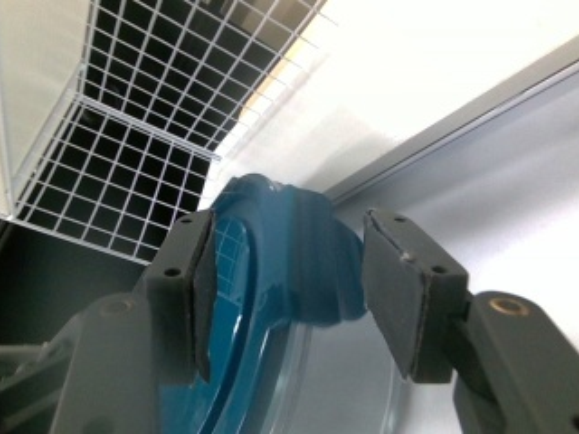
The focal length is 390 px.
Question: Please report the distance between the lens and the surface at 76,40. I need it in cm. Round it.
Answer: 31

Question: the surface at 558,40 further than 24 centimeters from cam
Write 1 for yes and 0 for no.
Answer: 0

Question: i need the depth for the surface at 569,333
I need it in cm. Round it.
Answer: 11

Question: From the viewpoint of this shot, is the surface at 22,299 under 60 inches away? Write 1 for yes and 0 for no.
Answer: 1

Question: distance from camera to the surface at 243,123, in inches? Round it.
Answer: 16

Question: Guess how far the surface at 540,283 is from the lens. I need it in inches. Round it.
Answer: 5

